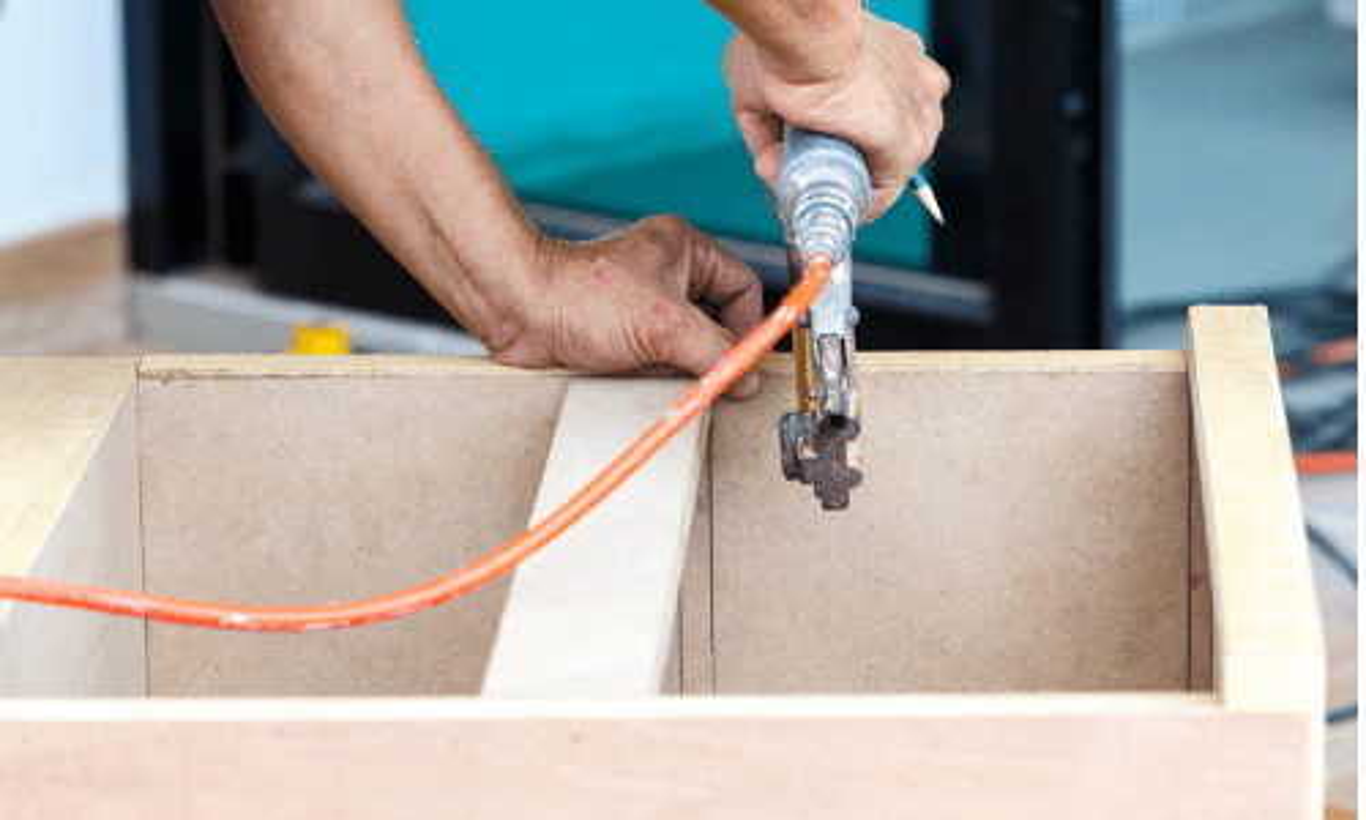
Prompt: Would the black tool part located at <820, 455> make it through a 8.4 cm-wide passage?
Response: yes

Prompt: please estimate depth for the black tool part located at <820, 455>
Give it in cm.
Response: The camera is 121 cm from the black tool part located at <820, 455>.

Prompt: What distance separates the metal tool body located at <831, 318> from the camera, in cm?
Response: Depth: 122 cm.

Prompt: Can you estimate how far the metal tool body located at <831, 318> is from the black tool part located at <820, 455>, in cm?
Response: approx 7 cm

